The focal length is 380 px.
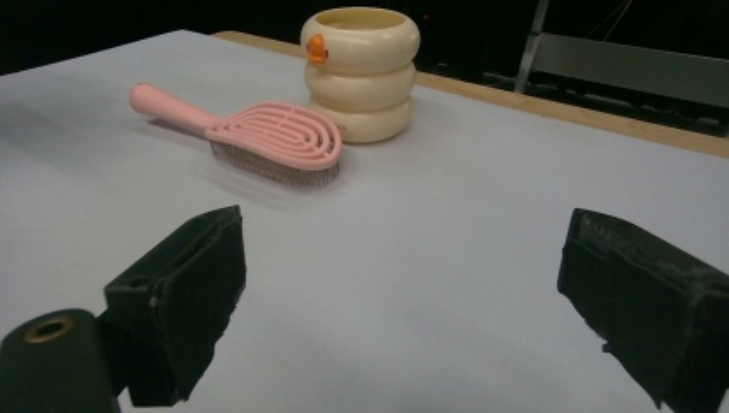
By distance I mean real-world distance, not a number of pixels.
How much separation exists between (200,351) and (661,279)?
0.083 metres

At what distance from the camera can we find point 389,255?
0.792 feet

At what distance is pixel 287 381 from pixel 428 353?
71 mm

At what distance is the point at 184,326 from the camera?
0.065m

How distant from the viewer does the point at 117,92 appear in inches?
17.14

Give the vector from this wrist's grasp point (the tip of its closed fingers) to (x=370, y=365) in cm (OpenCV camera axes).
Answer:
(-0.5, 7.2, 7.2)

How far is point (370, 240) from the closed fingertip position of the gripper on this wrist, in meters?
0.141

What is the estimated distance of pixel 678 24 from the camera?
1.425 metres

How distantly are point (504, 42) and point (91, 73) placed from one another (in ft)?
5.437

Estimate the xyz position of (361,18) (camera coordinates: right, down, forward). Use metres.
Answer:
(-0.002, -0.175, 0.347)

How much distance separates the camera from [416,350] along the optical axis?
19.1 centimetres

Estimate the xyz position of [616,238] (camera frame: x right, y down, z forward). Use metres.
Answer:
(0.050, 0.006, 0.074)

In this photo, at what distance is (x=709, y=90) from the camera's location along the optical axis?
4.257 feet

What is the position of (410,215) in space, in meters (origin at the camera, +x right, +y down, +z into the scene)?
(0.034, 0.007, 0.271)

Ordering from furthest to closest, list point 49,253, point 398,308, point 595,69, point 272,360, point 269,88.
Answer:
point 595,69
point 269,88
point 49,253
point 398,308
point 272,360

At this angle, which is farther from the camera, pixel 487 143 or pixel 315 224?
pixel 487 143

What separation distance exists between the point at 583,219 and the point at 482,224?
18.6cm

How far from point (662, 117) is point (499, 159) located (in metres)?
1.898

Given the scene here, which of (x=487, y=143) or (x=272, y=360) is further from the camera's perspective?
(x=487, y=143)

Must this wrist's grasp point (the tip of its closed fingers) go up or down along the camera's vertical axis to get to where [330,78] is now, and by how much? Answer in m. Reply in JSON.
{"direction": "up", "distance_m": 0.112}

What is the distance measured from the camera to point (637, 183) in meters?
0.303

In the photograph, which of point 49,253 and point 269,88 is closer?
point 49,253

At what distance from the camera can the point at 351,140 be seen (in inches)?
13.22

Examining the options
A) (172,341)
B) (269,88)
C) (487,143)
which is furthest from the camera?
(269,88)

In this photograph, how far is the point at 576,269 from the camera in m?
0.084

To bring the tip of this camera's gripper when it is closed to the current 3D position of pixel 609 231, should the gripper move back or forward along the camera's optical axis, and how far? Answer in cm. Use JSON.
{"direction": "back", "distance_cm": 3.7}

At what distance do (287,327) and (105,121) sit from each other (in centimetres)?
32.5
